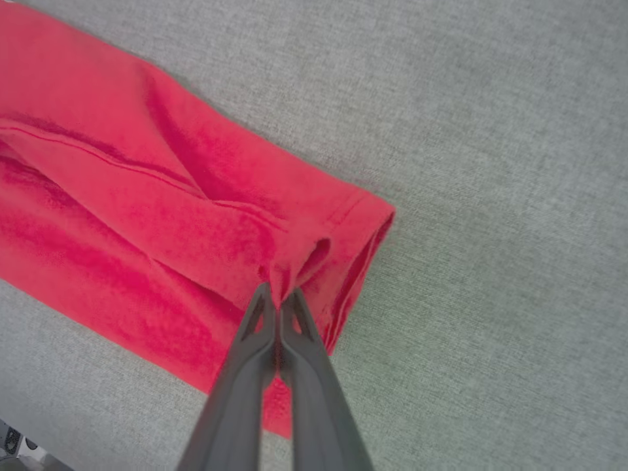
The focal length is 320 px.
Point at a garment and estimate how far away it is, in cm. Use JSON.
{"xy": [118, 216], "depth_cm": 15.3}
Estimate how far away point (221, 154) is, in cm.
15.0
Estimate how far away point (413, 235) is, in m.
0.143
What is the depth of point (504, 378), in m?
0.138
